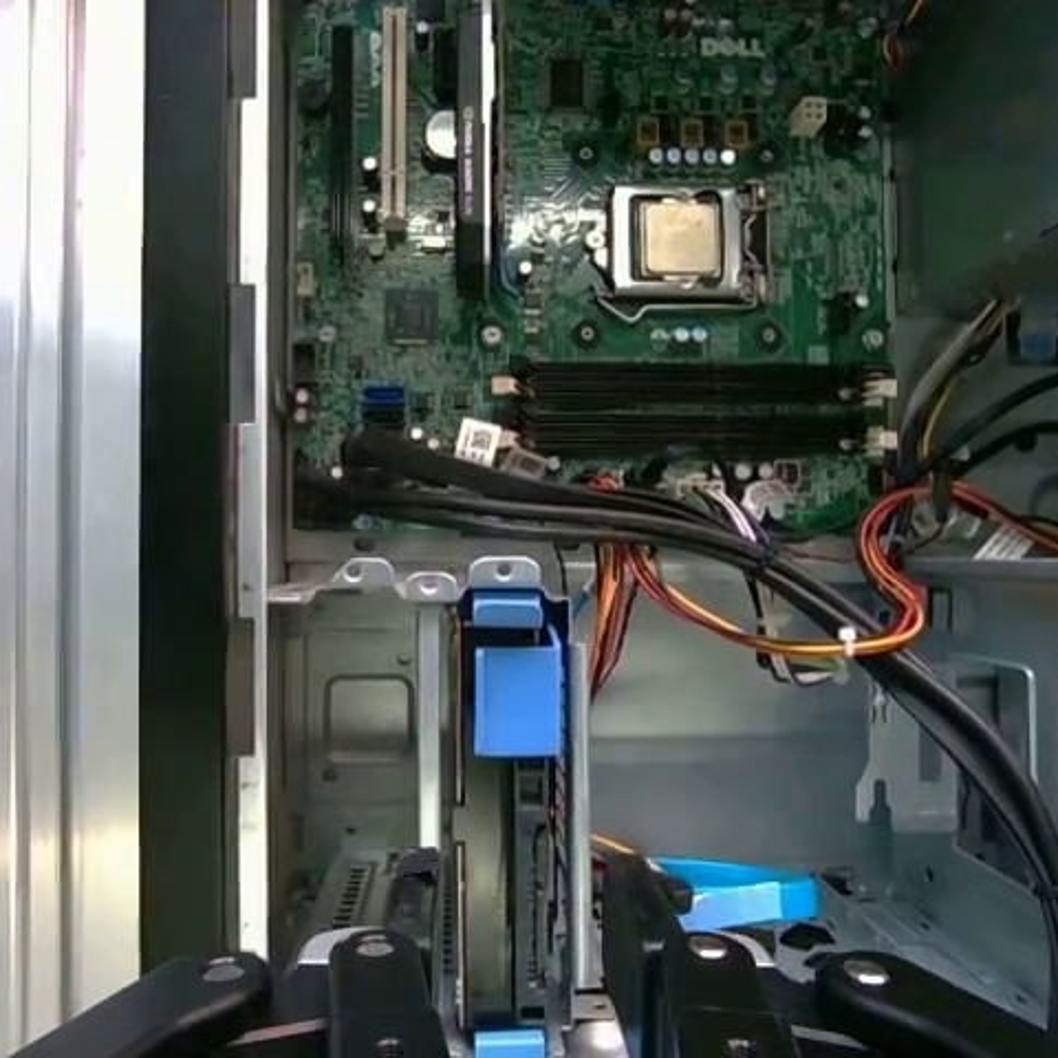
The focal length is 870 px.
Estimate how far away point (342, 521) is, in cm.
34.1
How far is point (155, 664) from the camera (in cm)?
19.1
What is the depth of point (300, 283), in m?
0.349
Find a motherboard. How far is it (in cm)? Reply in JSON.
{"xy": [594, 252], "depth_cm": 35.4}
